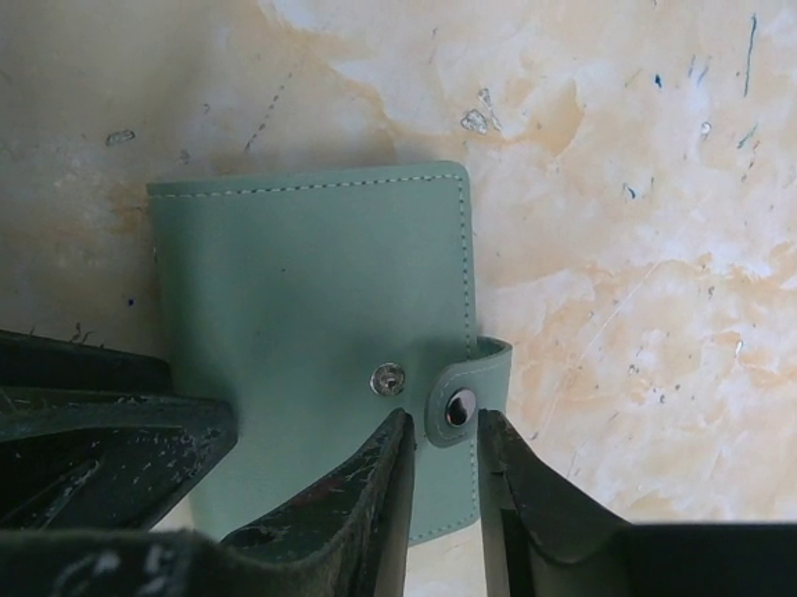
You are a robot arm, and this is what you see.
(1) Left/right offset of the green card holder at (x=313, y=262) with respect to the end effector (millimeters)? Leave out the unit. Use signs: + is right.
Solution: -30
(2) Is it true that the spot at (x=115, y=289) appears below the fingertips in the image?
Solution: no
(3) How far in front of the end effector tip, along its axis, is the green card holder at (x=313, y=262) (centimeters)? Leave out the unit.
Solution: 2.1
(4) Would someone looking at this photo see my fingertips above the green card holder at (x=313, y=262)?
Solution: no
